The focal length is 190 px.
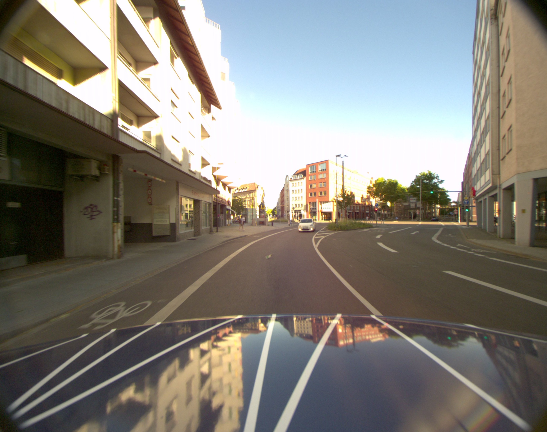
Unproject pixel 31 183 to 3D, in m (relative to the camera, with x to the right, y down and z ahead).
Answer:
(-7.21, -1.01, 5.69)

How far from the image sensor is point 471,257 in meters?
8.35

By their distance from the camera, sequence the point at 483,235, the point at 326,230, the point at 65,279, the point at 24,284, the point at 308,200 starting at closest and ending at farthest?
the point at 24,284 < the point at 65,279 < the point at 483,235 < the point at 326,230 < the point at 308,200

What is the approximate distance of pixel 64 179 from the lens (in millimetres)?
6541

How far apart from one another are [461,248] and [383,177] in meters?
75.1

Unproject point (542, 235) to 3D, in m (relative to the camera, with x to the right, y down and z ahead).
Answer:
(21.01, 1.39, 15.06)

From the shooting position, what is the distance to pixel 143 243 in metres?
11.5

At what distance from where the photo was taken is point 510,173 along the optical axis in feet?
35.3

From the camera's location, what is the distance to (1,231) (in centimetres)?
506

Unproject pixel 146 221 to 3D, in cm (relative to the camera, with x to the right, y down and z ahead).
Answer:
(-774, 21, 1157)

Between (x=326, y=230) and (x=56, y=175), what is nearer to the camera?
(x=56, y=175)

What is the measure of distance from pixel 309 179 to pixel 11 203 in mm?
74558

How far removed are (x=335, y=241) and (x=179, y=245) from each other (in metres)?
9.89

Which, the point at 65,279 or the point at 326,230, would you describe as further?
the point at 326,230

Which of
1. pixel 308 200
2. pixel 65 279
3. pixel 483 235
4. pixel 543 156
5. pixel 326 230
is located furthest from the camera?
pixel 308 200

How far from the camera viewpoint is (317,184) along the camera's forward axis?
72.7m

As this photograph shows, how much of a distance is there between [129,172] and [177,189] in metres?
3.73

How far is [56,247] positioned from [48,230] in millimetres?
577

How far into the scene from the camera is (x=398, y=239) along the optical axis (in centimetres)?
1475

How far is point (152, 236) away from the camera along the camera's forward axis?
1119 cm

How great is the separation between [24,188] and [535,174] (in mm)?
20126

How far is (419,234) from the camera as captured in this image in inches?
729
